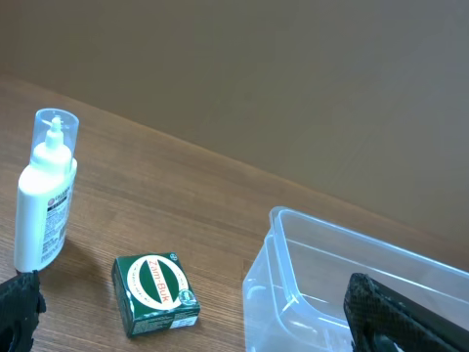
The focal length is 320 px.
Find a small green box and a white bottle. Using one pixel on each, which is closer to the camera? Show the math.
Small green box: at (155, 291), depth ≈ 26.7 cm
White bottle: at (45, 200), depth ≈ 23.2 cm
Comparison: 23.2 < 26.7
Answer: white bottle
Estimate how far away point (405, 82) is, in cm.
53.3
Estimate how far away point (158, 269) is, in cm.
28.8
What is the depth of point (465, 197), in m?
0.62
